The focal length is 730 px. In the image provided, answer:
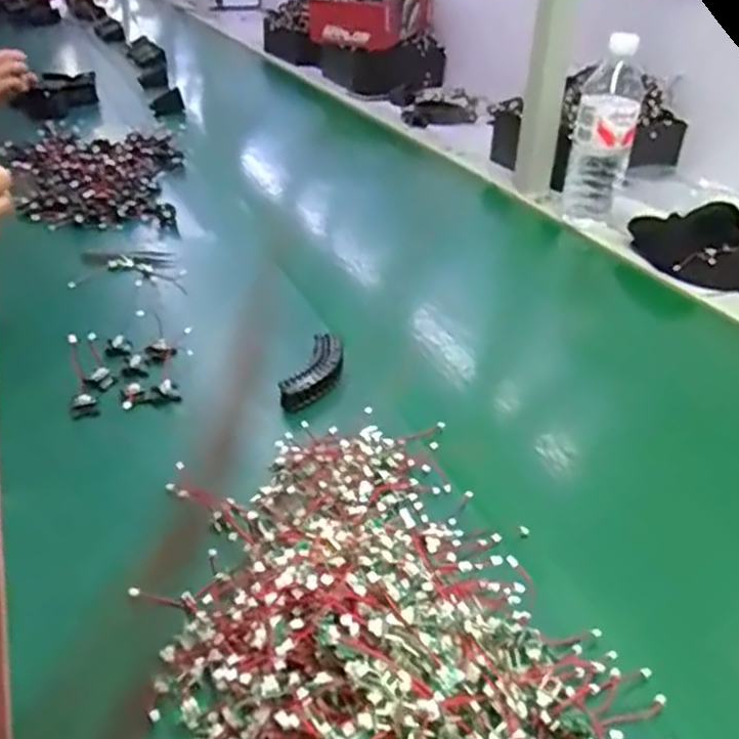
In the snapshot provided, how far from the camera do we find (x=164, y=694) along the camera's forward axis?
1.221ft

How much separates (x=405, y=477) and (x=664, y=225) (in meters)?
0.57

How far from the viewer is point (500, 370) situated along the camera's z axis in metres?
1.27

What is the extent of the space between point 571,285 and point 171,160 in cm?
62.2

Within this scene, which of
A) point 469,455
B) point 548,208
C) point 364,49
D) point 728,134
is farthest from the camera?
point 364,49

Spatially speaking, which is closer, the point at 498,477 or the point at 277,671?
the point at 277,671

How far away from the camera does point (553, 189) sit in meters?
1.05

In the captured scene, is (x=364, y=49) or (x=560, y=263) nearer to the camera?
(x=560, y=263)

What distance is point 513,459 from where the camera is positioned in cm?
126.9

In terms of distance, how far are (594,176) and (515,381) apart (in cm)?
40.6

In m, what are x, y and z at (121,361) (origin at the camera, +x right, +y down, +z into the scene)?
(-0.218, -0.007, 0.639)

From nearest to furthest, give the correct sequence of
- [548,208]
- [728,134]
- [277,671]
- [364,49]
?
[277,671]
[548,208]
[728,134]
[364,49]

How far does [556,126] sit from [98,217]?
2.089 feet

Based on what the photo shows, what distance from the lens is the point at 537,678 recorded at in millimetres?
371

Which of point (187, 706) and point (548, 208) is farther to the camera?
point (548, 208)

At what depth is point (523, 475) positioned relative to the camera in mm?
1255

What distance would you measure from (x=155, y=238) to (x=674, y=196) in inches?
28.41

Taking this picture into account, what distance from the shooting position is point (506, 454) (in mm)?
1275

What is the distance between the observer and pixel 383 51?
1.66 metres

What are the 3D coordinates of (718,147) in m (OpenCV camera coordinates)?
(0.546, -0.347, 1.166)

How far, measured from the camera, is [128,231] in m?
0.92

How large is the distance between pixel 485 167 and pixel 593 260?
27.5 centimetres

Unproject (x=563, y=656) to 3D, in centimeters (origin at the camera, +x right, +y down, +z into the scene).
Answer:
(10.2, 15.2, 38.7)
